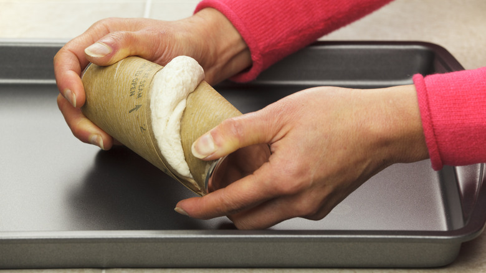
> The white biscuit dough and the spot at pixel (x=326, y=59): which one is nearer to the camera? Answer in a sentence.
Between the white biscuit dough and the spot at pixel (x=326, y=59), the lens is nearest to the white biscuit dough.
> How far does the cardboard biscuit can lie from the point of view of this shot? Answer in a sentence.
Measured from the camera, the cardboard biscuit can is 618 millimetres away.
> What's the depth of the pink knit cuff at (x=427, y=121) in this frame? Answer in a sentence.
From the viewpoint of this photo, the pink knit cuff at (x=427, y=121) is 601 millimetres away.
